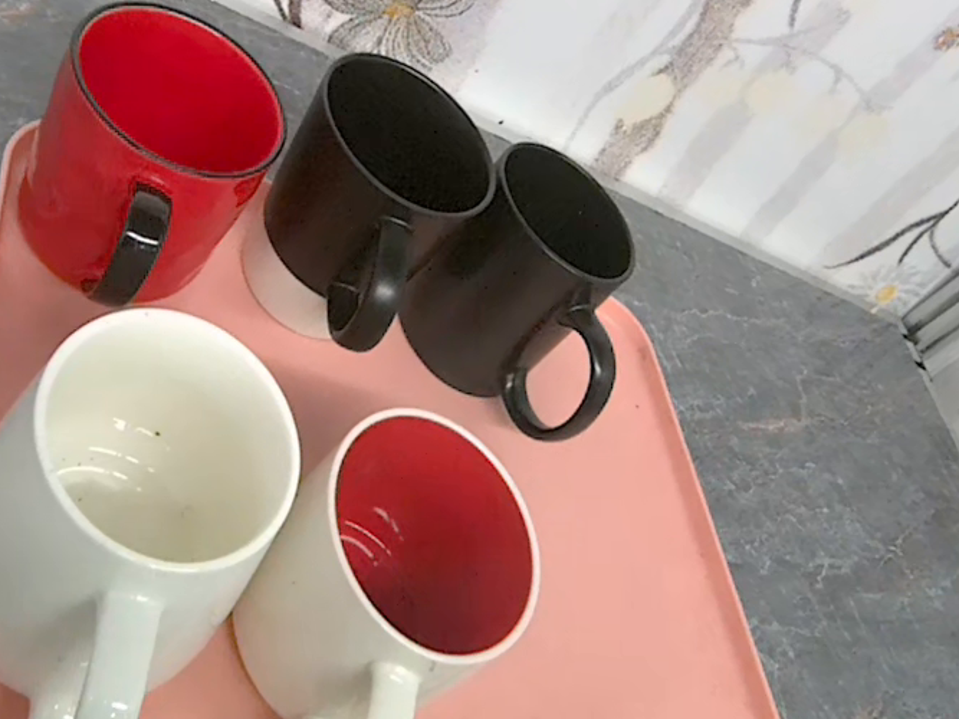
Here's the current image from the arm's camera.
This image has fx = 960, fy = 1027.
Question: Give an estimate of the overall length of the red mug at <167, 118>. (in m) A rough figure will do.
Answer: 0.12 meters.

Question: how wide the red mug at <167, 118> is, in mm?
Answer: 79 millimeters.

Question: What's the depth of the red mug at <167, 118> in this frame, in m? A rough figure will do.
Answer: 0.42 meters.

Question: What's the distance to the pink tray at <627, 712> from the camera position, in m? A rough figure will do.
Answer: 0.42 meters.

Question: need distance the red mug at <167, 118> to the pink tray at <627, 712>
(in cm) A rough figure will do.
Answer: 32 centimeters.

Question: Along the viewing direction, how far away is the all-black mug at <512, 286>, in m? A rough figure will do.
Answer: 0.45 meters.

